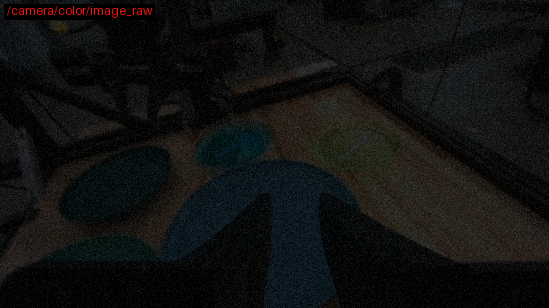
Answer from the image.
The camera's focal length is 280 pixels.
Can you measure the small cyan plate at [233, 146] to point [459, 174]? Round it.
15 inches
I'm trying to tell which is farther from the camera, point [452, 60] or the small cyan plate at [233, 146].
point [452, 60]
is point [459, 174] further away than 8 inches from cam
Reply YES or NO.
YES
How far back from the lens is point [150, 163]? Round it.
21 inches
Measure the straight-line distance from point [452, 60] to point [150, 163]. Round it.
110 inches
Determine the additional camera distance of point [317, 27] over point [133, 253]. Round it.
143 inches
